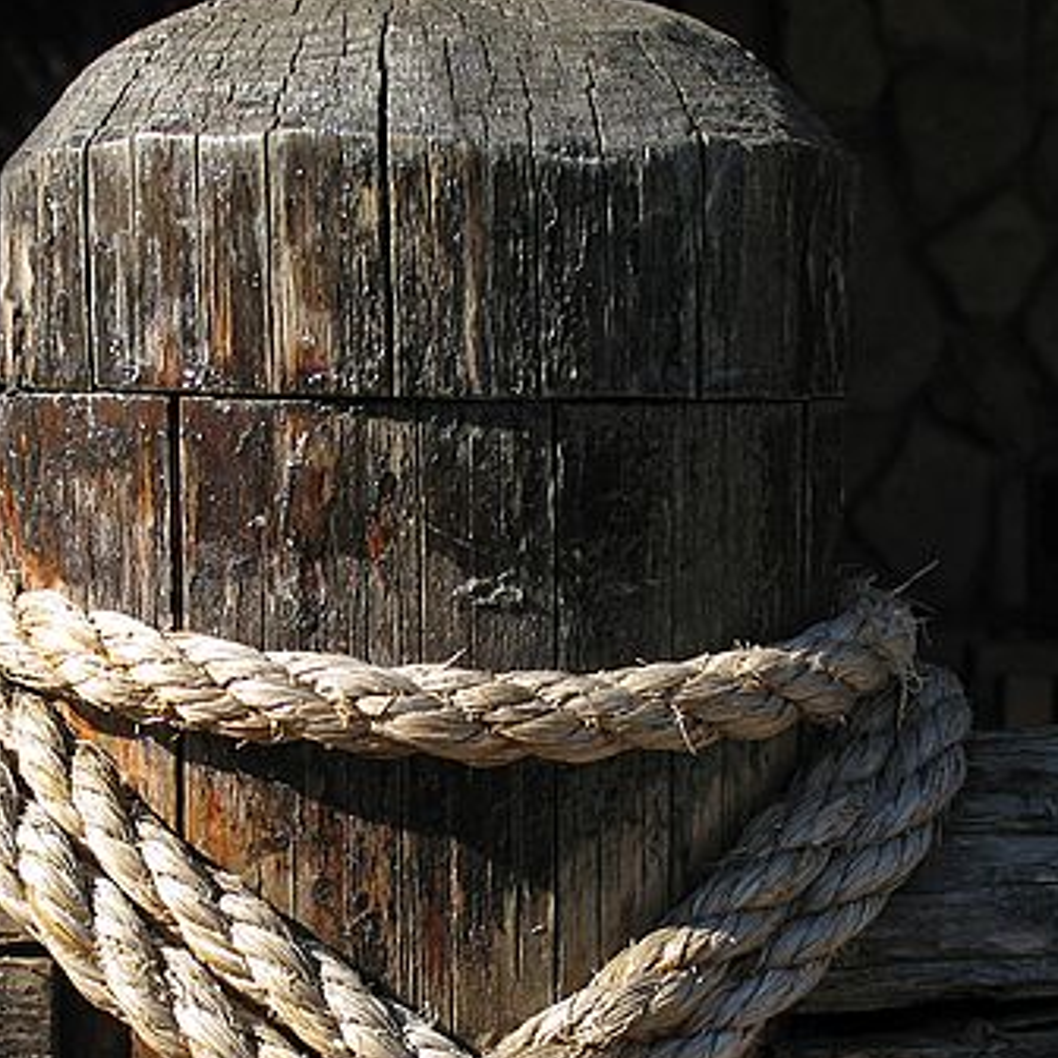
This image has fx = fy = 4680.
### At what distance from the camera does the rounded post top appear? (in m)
approx. 0.919 meters

